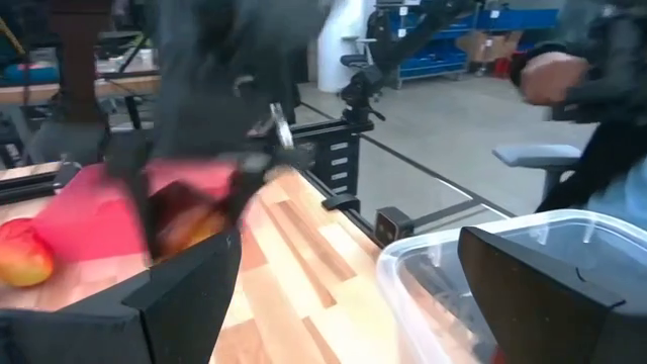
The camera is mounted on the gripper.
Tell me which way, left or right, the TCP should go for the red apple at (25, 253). Left
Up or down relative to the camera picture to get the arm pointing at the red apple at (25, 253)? Down
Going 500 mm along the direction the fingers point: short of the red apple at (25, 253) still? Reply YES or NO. NO
